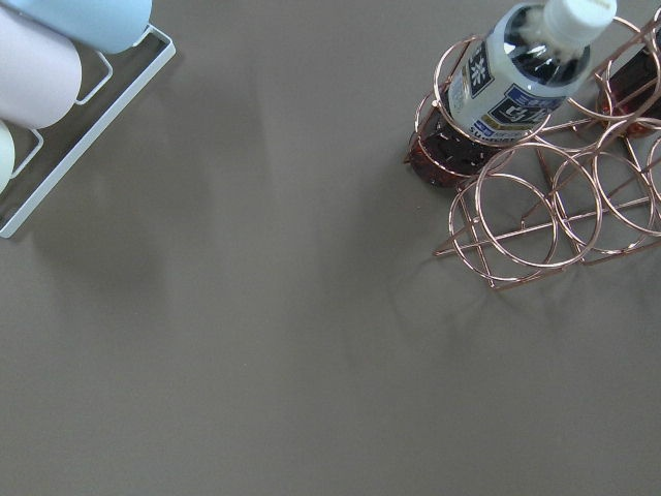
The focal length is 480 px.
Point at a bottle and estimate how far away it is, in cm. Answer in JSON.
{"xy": [531, 62], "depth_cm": 26.0}
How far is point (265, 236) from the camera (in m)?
0.419
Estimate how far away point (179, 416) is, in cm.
38.2
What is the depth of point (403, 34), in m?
0.471
